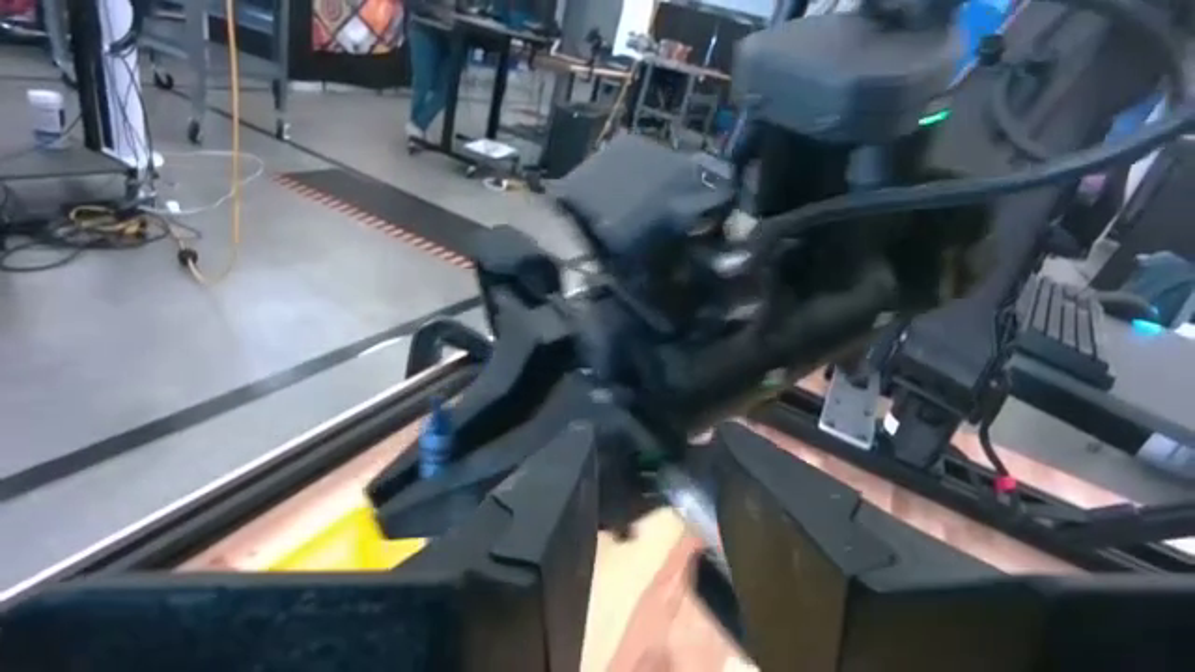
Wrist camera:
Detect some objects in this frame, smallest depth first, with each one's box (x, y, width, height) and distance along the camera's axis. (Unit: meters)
blue plastic object: [418, 399, 36, 79]; 0.188 m
black keyboard: [1016, 276, 99, 114]; 0.809 m
white container: [26, 90, 39, 57]; 2.496 m
black floor mat: [278, 168, 206, 99]; 3.130 m

